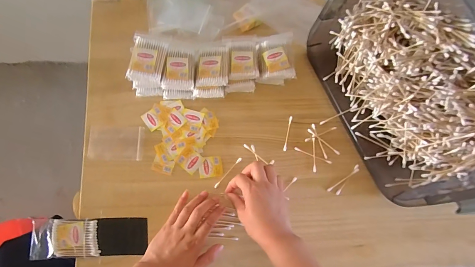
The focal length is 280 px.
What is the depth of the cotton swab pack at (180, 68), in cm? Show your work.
Endpoints: (177, 51), (177, 90)
Real size ~ 7.1 cm
Size in the image = 90 - 51 = 39 px
Depth = focal length * real size / size in the image = 280 * 7.1 / 39 = 51.0 cm
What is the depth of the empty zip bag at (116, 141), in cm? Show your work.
Endpoints: (88, 143), (142, 143)
Real size ~ 10.1 cm
Size in the image = 142 - 88 = 54 px
Depth = focal length * real size / size in the image = 280 * 10.1 / 54 = 52.4 cm
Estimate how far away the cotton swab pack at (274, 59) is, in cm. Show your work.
Endpoints: (281, 33), (281, 80)
Real size ~ 8.7 cm
Size in the image = 80 - 33 = 47 px
Depth = focal length * real size / size in the image = 280 * 8.7 / 47 = 51.8 cm
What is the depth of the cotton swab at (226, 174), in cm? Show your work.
Endpoints: (241, 157), (214, 188)
Real size ~ 7.5 cm
Size in the image = sqrt((241 - 214)**2 + (188 - 157)**2) = 41 px
Depth = focal length * real size / size in the image = 280 * 7.5 / 41 = 51.2 cm
